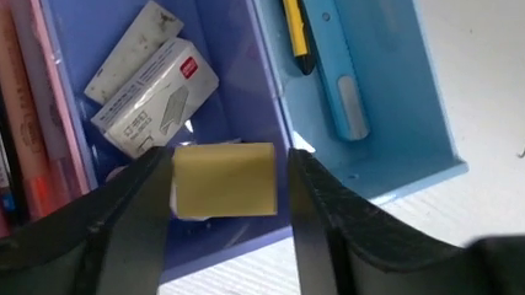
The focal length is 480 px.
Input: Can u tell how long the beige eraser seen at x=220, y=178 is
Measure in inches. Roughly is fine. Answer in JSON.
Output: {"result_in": 1}
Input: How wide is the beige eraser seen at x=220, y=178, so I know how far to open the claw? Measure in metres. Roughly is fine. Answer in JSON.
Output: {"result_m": 0.02}
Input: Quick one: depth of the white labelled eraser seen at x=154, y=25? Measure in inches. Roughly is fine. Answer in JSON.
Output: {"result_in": 9}
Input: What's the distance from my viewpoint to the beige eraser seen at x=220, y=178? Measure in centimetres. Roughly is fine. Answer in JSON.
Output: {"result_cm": 14}
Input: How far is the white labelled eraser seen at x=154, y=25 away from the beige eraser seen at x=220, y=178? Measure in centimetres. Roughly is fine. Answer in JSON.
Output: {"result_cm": 12}
